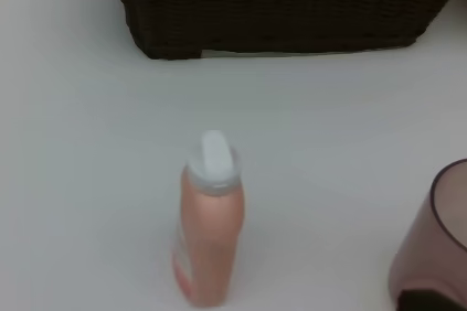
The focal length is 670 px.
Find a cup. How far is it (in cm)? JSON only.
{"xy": [460, 225], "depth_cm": 37.6}
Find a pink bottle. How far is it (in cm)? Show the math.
Location: (210, 225)
Endpoints: (180, 215), (243, 222)
Apparent span = √((243 − 180)² + (222 − 215)²) = 63 px
Physical span ≈ 3.5 cm
Distance from the camera = focal length × physical span ÷ apparent span = 670 × 3.5 ÷ 63 = 37.2 cm
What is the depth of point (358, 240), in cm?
43.7
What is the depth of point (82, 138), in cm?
48.5
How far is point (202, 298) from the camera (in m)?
0.394
